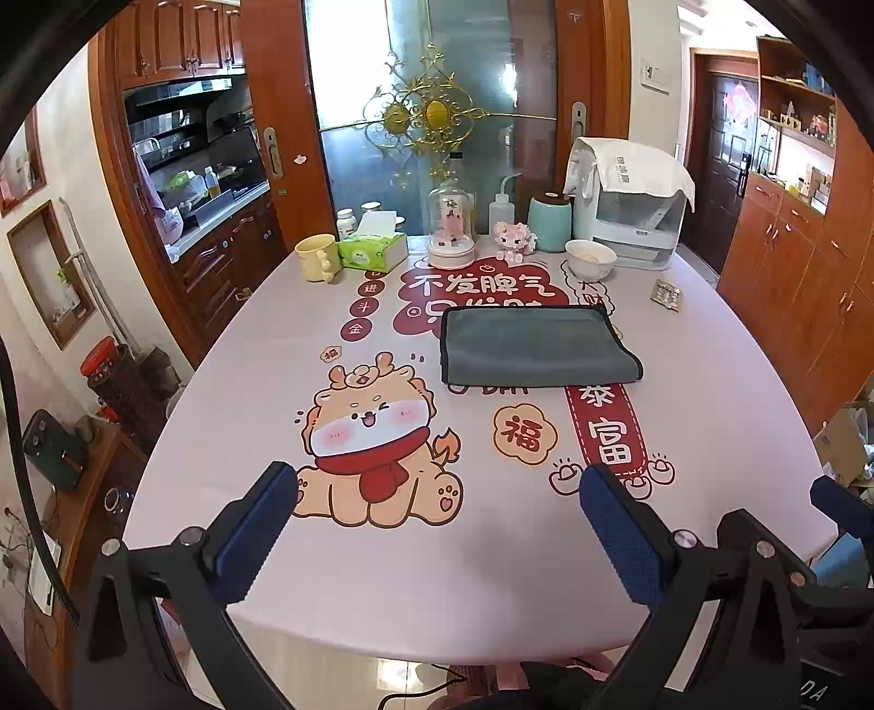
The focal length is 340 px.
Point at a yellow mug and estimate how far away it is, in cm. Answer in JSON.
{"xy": [317, 252], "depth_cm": 65.0}
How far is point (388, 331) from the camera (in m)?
0.57
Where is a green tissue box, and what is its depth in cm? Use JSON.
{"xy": [381, 255], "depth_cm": 68.3}
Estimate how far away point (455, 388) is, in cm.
46.9
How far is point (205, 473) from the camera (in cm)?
37.8
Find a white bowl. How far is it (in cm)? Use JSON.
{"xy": [593, 260], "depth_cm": 63.8}
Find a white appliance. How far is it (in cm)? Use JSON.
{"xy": [632, 190], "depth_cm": 53.5}
